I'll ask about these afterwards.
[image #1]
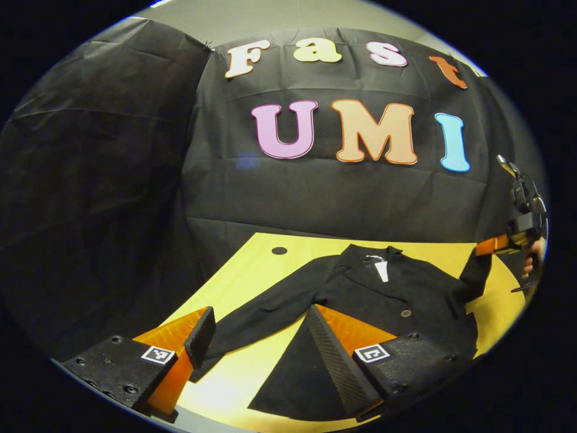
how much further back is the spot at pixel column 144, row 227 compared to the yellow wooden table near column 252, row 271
Around 4.3 inches deeper.
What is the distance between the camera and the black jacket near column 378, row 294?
Its depth is about 13.2 inches.
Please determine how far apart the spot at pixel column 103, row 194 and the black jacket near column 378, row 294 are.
30.9 inches
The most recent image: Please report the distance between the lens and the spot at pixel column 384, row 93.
It's about 21.5 inches away.
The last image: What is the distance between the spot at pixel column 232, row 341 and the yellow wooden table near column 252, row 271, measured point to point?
Estimated: 9.2 inches.
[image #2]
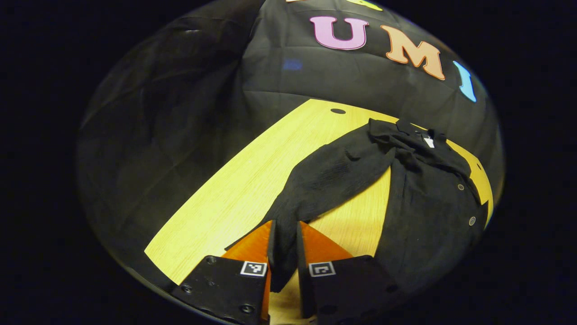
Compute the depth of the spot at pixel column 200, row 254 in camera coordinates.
Maybe 3.7 inches.
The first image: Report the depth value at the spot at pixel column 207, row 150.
32.4 inches from the camera.
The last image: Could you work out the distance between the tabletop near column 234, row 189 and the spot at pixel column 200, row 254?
My estimate is 3.9 inches.
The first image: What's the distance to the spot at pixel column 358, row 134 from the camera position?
It's 24.9 inches away.
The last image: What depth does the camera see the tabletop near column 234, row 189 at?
About 6.5 inches.
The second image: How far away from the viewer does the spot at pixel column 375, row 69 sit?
Maybe 16.2 inches.
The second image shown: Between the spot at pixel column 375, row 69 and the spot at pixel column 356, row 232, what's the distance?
I get 27.8 inches.
